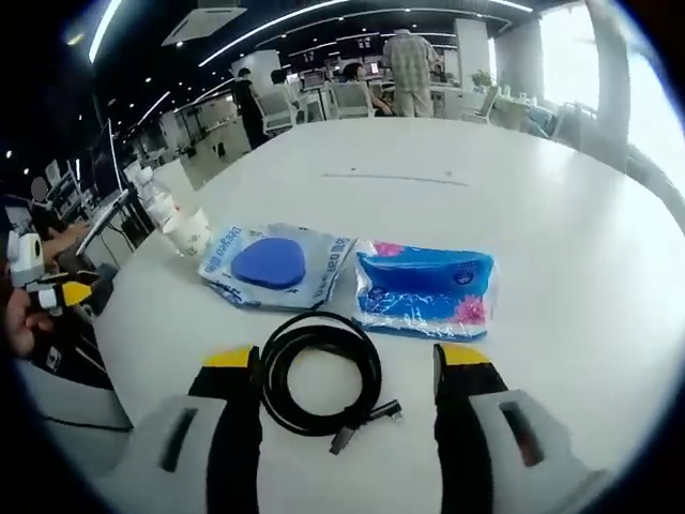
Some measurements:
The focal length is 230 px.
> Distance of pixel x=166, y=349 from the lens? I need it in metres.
0.20
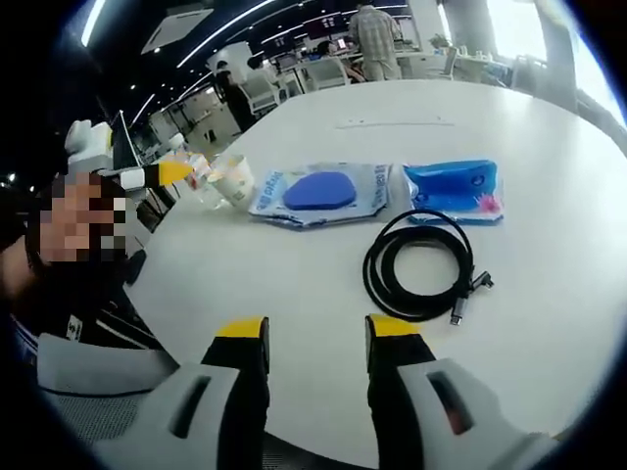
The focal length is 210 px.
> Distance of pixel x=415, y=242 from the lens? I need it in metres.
0.20
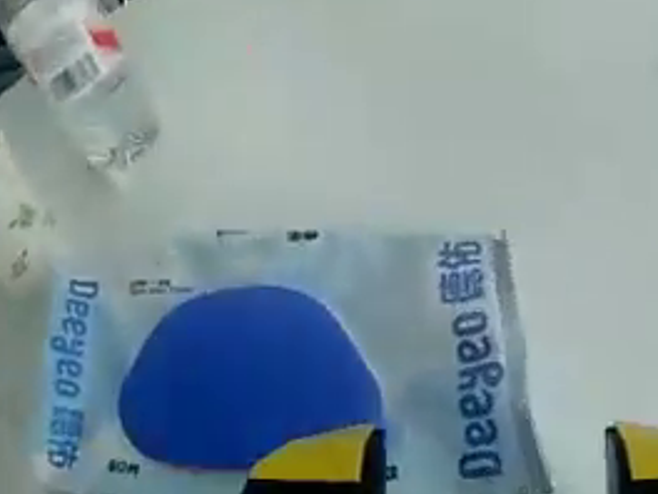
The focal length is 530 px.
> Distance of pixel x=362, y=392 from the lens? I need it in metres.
0.17
